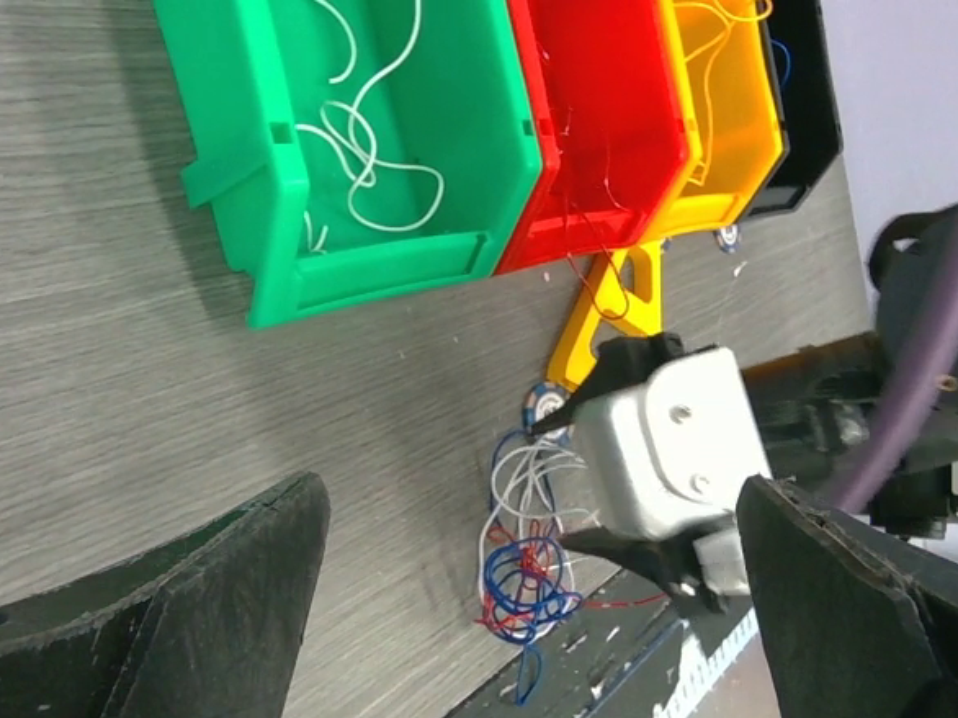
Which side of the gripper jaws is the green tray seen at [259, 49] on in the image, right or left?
Left.
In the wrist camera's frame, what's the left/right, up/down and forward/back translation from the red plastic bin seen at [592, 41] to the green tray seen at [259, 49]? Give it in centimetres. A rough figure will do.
Left: 11 centimeters, down: 9 centimeters, back: 18 centimeters.
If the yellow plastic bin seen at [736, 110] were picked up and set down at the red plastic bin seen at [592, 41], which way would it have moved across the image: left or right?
Left.
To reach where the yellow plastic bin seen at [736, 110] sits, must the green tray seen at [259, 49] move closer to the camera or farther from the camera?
Farther.
